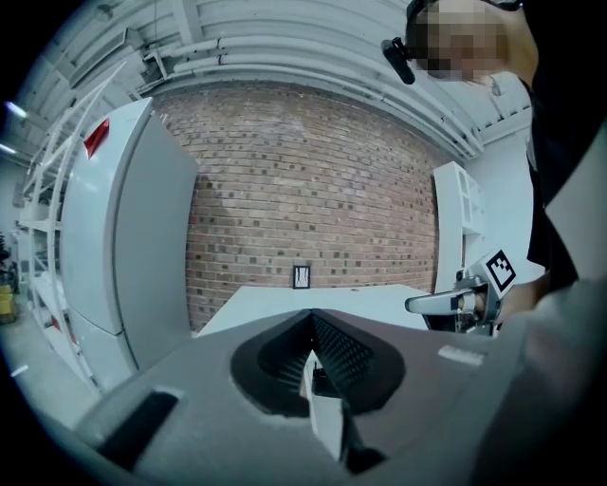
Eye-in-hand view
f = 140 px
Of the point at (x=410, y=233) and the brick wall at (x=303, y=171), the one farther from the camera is the point at (x=410, y=233).
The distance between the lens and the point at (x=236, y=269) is 84.9 centimetres.
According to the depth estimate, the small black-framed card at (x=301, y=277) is 90.7 centimetres from the camera.
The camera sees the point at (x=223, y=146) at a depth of 83.3 centimetres.
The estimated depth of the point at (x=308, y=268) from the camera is 92.7 centimetres.
